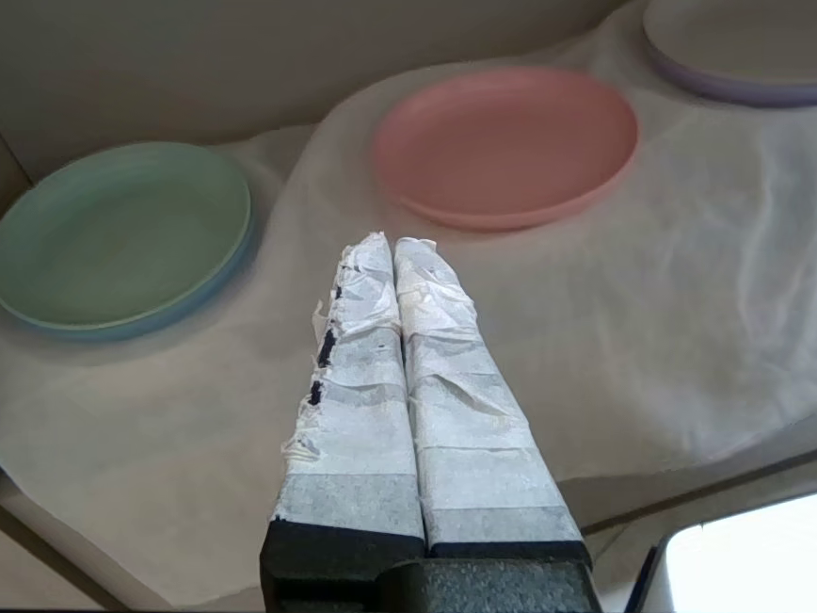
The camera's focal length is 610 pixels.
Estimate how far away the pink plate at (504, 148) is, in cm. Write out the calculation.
Actual size ≈ 19.6 cm
Edge pixels: (374, 170), (637, 127)
Apparent size = sqrt((637 - 374)^2 + (170 - 127)^2) = 266 px
Distance from the camera = focal length * actual size / apparent size = 610 * 19.6 / 266 = 44.9 cm
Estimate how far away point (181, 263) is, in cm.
45.4
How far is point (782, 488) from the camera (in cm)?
66.1
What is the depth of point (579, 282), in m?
0.421
